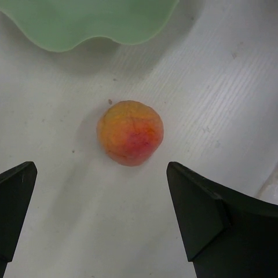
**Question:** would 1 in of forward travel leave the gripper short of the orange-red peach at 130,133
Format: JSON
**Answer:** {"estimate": true}

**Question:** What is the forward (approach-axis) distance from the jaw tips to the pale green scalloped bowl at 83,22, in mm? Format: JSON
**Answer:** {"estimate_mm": 129}

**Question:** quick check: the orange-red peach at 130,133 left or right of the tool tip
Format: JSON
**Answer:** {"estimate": "right"}

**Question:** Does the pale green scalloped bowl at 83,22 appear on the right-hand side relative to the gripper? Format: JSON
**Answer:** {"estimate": false}

